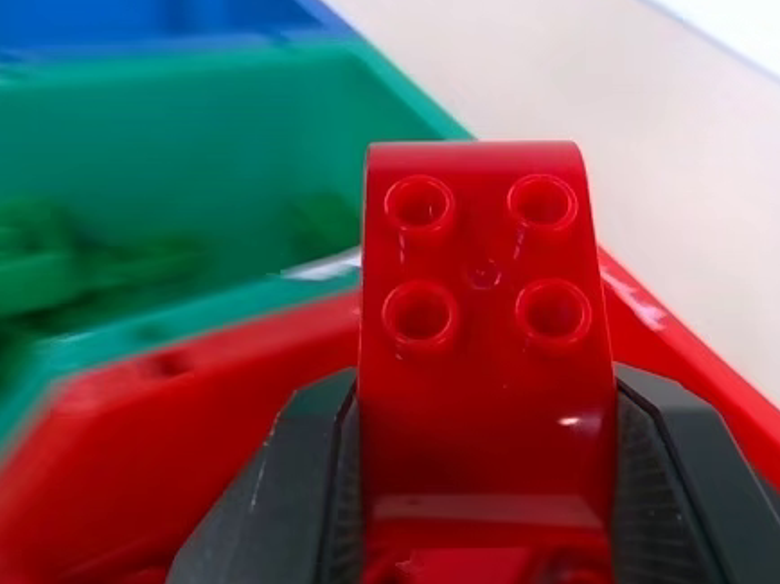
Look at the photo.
More than 0.5 inches wide: is that true of the red block at 486,394? (Y/N)
Answer: Y
i need the depth for the red block at 486,394
Answer: Close to 3.3 inches.
What size is the red block at 486,394 along its longest edge?
Answer: I'd put the red block at 486,394 at 2.1 inches.
